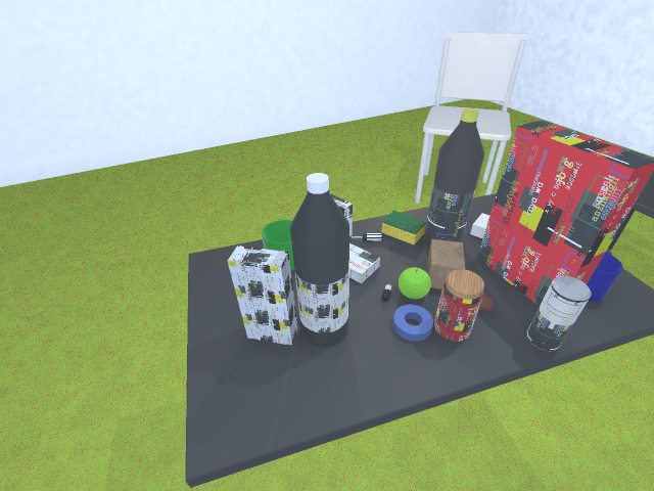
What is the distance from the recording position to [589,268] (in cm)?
61.3

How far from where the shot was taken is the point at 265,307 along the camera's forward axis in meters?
0.583

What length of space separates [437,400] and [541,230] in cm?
35.4

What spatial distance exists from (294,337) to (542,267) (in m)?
0.478

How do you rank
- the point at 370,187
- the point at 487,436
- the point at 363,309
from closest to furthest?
1. the point at 363,309
2. the point at 487,436
3. the point at 370,187

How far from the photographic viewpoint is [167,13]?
2.331 m

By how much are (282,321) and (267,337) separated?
0.199 feet

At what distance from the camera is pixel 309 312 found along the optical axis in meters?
0.582

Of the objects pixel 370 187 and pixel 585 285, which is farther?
pixel 370 187

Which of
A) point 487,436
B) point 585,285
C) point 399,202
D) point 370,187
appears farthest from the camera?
point 370,187

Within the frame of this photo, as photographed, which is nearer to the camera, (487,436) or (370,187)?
(487,436)

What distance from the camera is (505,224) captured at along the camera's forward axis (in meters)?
0.708

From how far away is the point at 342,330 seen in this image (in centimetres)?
62.4

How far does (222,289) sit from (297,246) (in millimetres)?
319

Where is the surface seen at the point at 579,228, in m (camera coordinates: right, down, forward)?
(0.411, -0.027, 0.573)

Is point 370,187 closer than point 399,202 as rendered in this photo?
No

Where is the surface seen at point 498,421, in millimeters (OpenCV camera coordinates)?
(541, 557, 1115)

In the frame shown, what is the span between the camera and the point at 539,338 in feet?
1.973

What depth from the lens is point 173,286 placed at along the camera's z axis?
163.7 centimetres

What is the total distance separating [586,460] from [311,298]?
105.3 centimetres

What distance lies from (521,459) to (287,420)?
87.9 cm

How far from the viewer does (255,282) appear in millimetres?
550

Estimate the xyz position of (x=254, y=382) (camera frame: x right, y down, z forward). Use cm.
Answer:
(-11.8, 22.4, 58.0)
